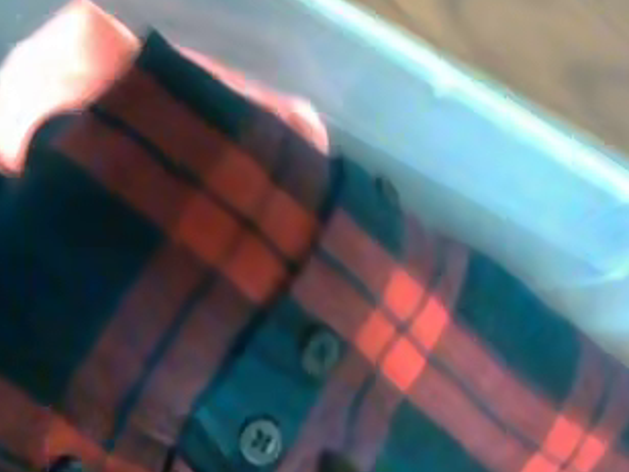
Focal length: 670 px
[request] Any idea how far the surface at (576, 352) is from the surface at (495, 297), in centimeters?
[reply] Straight line: 4.4 centimeters.
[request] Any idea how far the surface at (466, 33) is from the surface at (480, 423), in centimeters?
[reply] Straight line: 22.9 centimeters.
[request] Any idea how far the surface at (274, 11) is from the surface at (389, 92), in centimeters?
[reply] Straight line: 5.0 centimeters.
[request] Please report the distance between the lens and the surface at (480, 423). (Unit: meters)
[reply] About 0.256 meters.
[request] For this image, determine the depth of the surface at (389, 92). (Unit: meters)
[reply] That's 0.230 meters.
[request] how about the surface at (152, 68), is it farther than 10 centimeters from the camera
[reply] yes
